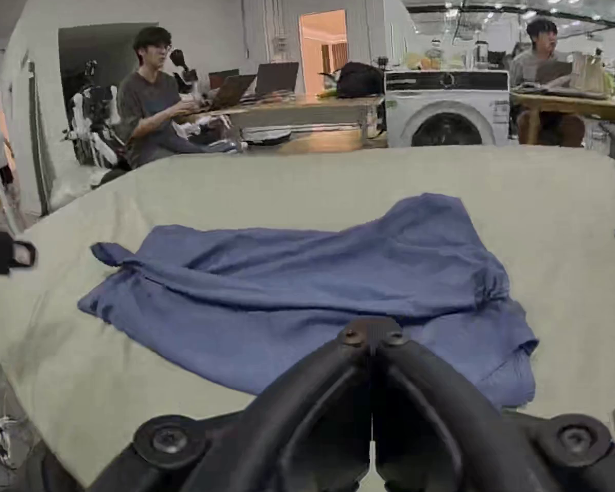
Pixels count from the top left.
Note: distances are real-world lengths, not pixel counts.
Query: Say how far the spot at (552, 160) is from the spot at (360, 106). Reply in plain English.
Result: Estimated: 30.9 inches.
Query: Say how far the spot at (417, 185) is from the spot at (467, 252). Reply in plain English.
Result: Estimated: 13.1 inches.
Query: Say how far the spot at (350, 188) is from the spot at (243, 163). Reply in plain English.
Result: Estimated: 22.0 inches.
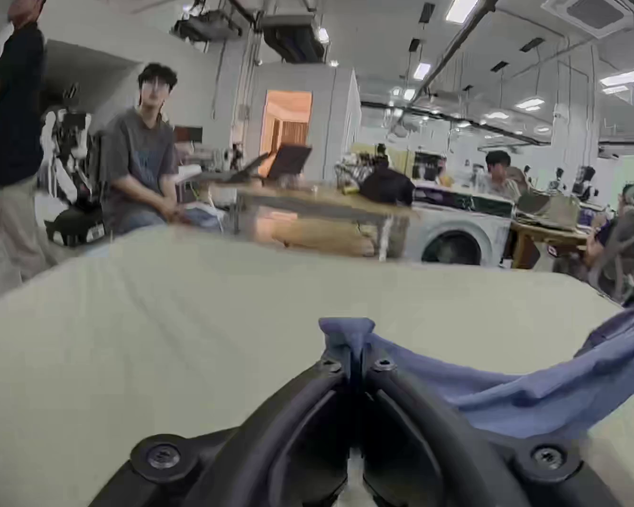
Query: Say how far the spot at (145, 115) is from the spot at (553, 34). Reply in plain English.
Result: Estimated: 332.4 inches.
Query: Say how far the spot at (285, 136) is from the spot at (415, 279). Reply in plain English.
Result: Estimated: 233.3 inches.
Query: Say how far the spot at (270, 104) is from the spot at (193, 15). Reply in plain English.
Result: Estimated: 109.1 inches.
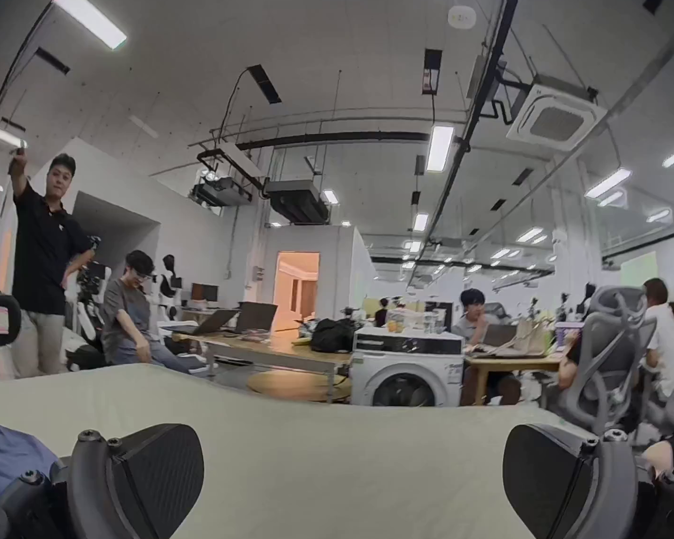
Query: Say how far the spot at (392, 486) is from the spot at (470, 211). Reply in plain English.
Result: Estimated: 381.0 inches.
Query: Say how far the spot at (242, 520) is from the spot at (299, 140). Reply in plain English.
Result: Estimated: 183.3 inches.
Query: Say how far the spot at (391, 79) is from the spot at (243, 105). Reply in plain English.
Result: Estimated: 129.2 inches.
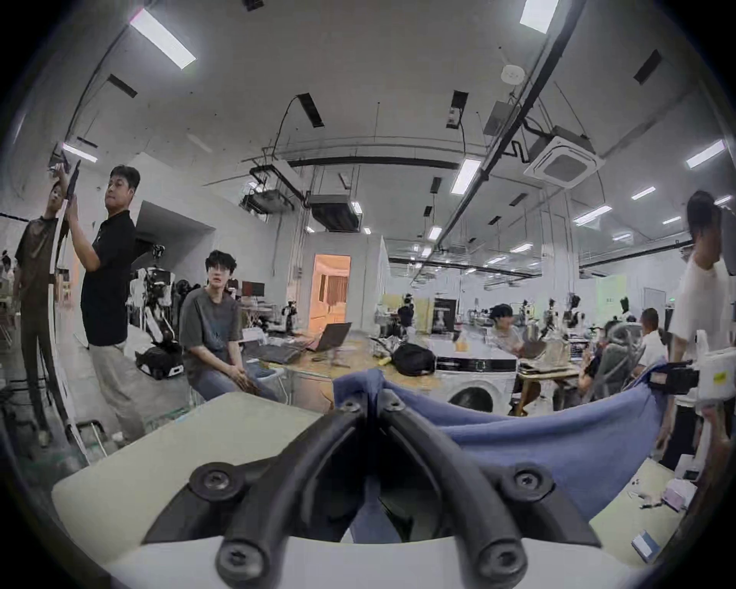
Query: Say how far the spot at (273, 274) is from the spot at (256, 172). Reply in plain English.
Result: Estimated: 112.8 inches.
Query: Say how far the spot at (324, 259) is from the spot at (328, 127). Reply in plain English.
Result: Estimated: 149.0 inches.
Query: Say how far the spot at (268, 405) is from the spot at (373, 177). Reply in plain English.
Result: Estimated: 285.2 inches.
